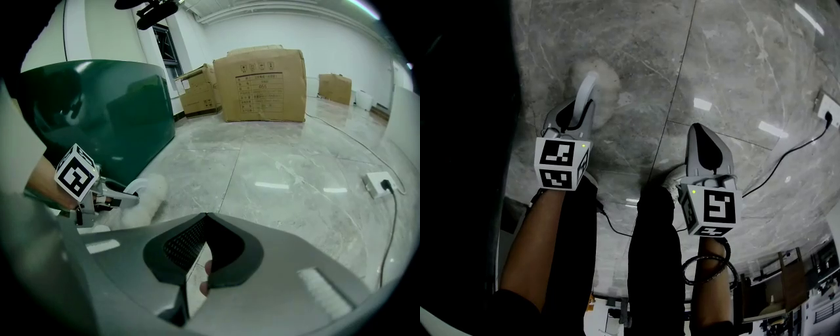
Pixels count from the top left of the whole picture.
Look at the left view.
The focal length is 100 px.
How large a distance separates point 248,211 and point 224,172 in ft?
0.497

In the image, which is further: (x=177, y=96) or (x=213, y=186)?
(x=177, y=96)

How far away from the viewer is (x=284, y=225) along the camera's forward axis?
16.1cm

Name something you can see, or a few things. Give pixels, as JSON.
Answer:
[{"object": "dark green bathtub", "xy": [112, 104]}]

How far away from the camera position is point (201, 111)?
3.536 feet

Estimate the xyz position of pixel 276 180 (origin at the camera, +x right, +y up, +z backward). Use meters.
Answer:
(0.190, -0.043, -0.248)

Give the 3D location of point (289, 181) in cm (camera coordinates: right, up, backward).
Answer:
(22.4, -4.6, -23.1)

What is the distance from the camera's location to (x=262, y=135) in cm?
44.6

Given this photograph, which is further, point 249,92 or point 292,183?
point 249,92

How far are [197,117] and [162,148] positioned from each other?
733 mm

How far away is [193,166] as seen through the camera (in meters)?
0.390

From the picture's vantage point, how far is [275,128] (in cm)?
47.6

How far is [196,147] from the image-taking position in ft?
1.686

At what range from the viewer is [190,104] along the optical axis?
106.1 centimetres

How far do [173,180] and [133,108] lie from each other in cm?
38.3

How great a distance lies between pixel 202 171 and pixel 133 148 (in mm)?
347

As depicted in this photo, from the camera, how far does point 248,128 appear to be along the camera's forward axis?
53.5 cm

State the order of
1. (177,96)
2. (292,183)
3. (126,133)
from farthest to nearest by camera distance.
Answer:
1. (177,96)
2. (126,133)
3. (292,183)
